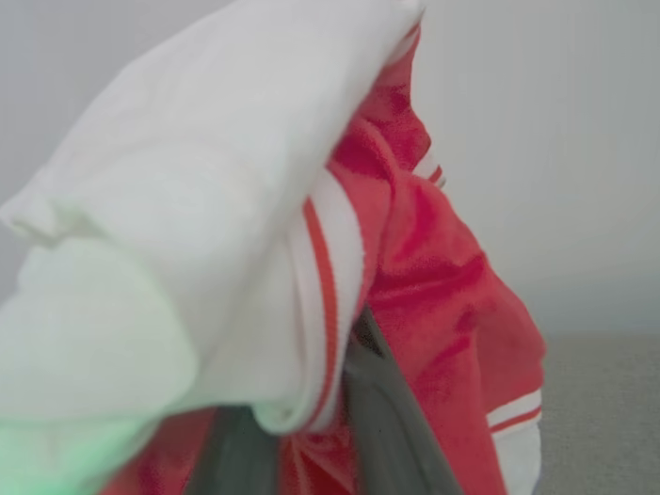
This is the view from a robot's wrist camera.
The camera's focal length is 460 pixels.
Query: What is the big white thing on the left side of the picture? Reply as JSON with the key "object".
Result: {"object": "white cloth"}
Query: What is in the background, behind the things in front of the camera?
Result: A plain pale wall
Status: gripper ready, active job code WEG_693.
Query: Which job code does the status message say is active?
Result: WEG_693
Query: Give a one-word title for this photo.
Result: Fabric
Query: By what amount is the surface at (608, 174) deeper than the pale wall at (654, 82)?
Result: 2.4 inches.
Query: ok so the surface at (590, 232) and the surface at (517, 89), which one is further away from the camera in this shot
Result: The surface at (590, 232).
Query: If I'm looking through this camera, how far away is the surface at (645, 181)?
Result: 16.6 inches.
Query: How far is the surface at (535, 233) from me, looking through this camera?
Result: 19.2 inches.
